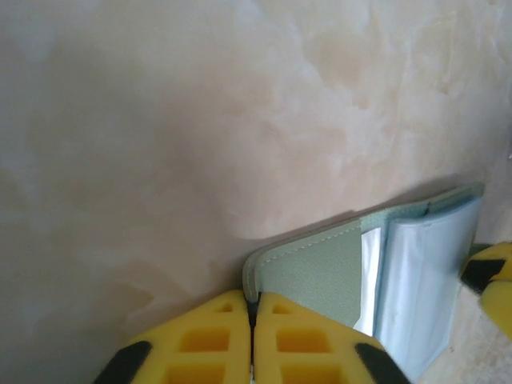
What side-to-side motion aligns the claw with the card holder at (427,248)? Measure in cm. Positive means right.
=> 7.7
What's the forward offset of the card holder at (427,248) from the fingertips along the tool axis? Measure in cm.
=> 4.5
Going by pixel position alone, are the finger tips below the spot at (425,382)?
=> no
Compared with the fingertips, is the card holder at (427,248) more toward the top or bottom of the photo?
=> top
